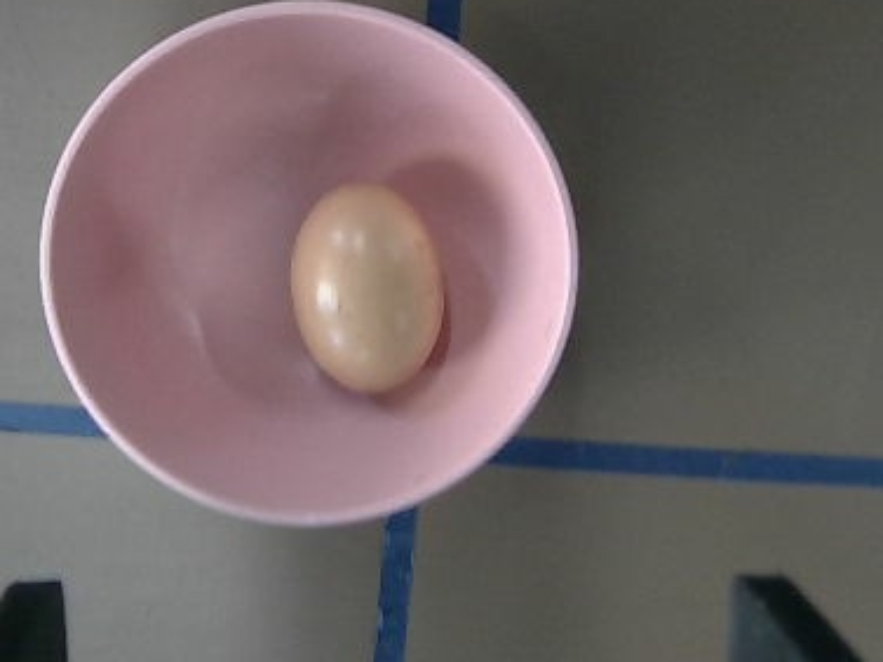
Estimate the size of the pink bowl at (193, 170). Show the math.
Actual size ≈ 13.3 cm
Edge pixels: (41, 264), (574, 264)
Size in the image = 574 − 41 = 533 px
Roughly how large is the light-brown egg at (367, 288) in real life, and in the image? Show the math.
Actual size ≈ 5.7 cm
Edge pixels: (367, 184), (367, 390)
Size in the image = 390 − 184 = 206 px
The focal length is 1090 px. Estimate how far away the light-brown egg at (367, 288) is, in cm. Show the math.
Distance from the camera = focal length × actual size ÷ size in the image = 1090 × 5.7 ÷ 206 = 30.2 cm
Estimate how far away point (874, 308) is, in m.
0.33
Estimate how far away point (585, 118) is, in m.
0.32
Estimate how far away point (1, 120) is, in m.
0.32
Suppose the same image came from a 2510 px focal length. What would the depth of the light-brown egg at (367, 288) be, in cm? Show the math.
Distance from the camera = focal length × actual size ÷ size in the image = 2510 × 5.7 ÷ 206 = 69.5 cm
